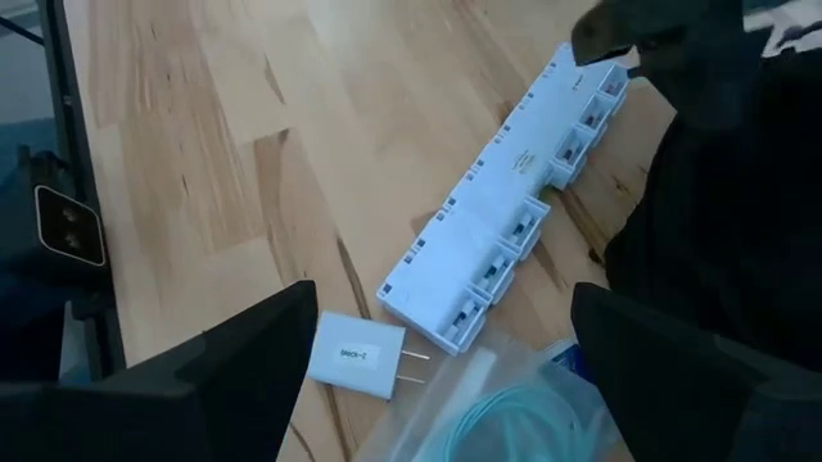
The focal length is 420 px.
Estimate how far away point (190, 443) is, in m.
0.054
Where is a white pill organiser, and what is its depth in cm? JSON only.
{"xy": [514, 218], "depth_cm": 24.0}
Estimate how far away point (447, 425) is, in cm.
21.6
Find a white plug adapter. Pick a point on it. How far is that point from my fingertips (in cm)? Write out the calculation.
Where the fingertips would meet: pixel (448, 303), depth ≈ 10.9 cm
White plug adapter: pixel (362, 359), depth ≈ 21.8 cm
Forward = object depth − fingertip depth = 21.8 − 10.9 = 10.9 cm
Right of the fingertips ≈ -3.4 cm
Down from the fingertips ≈ 4.8 cm
Total distance = √(forward² + right² + down²) = √(10.9² + (-3.4)² + 4.8²) = 12.4 cm
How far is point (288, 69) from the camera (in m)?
0.316
